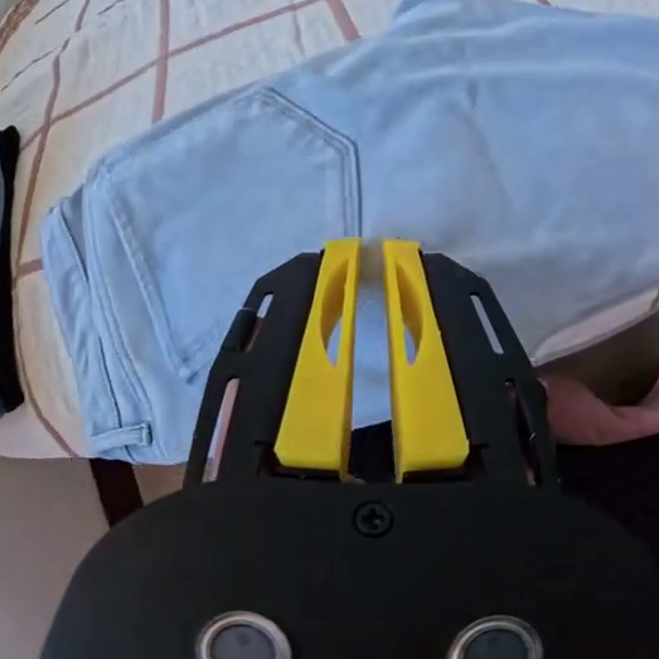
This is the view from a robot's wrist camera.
Of the spot at (321, 507) and the spot at (345, 183), which lies nearer to the camera?
=> The spot at (321, 507) is in front.
camera to the spot at (304, 86) distance pls
=> That's 8.3 inches.
What's the distance from my viewpoint to the spot at (141, 17)?
=> I'd say 13.1 inches.
Depth of the spot at (624, 57) from the viewer?
=> 6.1 inches or so.
The spot at (73, 105) and the spot at (412, 106): which of them is farther from the lens?
=> The more distant is the spot at (73, 105).
Determine the distance from the spot at (412, 106) to the spot at (321, 507).
=> Somewhere around 9.4 inches.
dist the spot at (304, 86) to the spot at (345, 183)?
=> It's about 3.2 inches.
